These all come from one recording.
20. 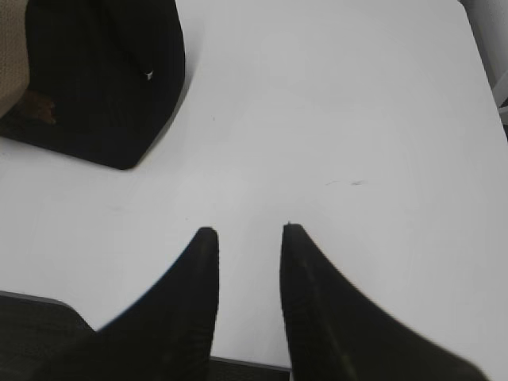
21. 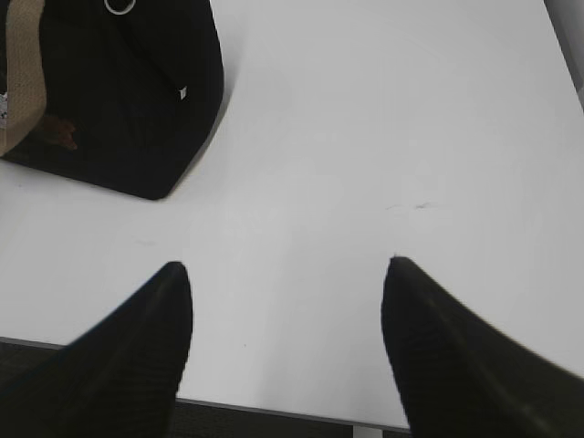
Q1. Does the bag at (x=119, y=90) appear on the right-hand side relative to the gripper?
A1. Nope.

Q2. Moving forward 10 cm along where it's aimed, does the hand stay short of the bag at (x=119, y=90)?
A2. Yep.

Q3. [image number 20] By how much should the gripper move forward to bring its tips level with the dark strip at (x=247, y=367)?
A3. 12.2 cm.

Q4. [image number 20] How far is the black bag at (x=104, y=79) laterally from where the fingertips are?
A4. Left by 12.2 cm.

